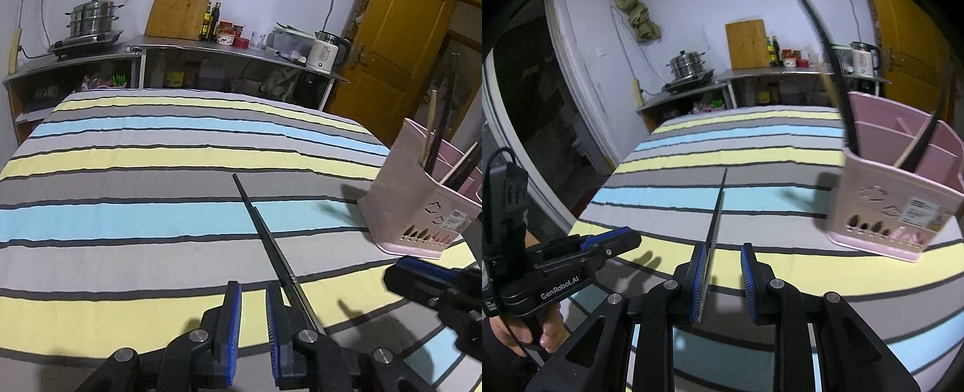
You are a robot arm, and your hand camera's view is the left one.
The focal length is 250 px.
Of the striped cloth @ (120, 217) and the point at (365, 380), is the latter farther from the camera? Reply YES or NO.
NO
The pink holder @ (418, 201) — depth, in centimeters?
Roughly 20.9 cm.
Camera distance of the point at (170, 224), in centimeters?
Approximately 21.9 cm.
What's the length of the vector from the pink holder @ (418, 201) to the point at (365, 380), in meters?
Around 0.223 m, point to point.
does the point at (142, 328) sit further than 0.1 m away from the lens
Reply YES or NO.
YES
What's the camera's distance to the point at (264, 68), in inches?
Somewhere near 56.4 in.
